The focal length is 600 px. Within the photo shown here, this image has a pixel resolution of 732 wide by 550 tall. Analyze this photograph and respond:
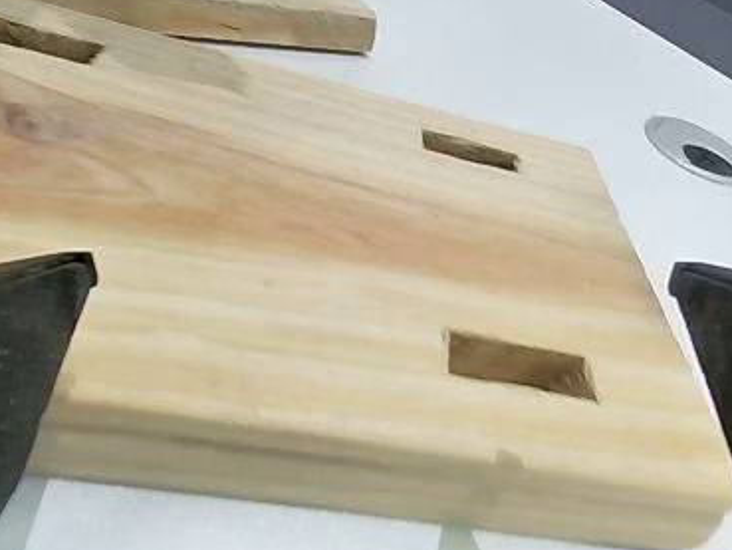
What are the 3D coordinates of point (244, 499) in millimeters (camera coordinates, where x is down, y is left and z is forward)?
(43, 23, 120)

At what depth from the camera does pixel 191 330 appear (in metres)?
0.12

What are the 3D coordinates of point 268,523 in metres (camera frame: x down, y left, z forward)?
(0.047, 0.018, 0.119)

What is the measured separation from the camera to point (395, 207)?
16.0cm

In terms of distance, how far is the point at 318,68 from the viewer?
24.6cm

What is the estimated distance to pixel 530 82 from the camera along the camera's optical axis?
0.986 ft

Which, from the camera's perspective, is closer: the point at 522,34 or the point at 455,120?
the point at 455,120

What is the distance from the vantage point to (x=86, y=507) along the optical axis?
11.2 cm

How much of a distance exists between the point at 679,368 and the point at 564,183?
7.3 centimetres

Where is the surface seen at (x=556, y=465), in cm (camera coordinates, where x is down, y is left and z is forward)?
(3.7, -3.7, 11.8)

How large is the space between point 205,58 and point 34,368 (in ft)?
0.43

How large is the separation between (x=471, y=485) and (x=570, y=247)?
79mm

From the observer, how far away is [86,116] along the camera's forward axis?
0.15m

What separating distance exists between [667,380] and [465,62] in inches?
7.97

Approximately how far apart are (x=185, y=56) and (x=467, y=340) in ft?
0.41

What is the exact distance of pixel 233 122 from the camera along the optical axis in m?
0.17

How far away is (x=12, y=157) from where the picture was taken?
5.33 inches

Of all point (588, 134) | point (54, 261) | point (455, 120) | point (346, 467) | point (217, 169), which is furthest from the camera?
point (588, 134)

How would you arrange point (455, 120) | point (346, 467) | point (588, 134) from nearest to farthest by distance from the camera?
point (346, 467)
point (455, 120)
point (588, 134)

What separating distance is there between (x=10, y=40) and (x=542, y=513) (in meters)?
0.19

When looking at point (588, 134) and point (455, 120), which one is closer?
point (455, 120)

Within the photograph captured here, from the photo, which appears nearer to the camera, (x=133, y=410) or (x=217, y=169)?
(x=133, y=410)

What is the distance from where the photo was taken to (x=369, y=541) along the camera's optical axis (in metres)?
0.12
